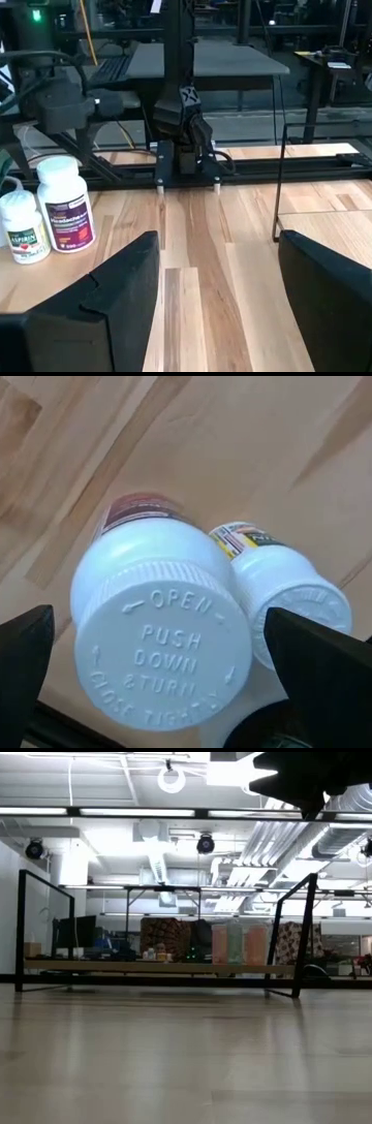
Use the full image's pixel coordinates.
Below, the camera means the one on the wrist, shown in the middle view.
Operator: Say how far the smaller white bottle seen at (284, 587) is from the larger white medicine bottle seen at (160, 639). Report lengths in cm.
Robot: ~7.1cm.
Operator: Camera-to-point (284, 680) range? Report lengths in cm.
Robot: ~9.8cm.
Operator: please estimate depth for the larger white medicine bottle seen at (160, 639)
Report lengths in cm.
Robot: ~12.3cm.
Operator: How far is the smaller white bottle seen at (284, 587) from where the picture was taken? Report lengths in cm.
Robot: ~16.4cm.
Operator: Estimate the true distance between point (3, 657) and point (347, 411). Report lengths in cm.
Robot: ~26.2cm.
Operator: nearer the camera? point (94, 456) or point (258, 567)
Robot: Point (258, 567).
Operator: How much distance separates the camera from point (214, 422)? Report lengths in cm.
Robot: ~23.0cm.
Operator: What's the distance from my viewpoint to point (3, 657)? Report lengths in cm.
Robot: ~6.6cm.
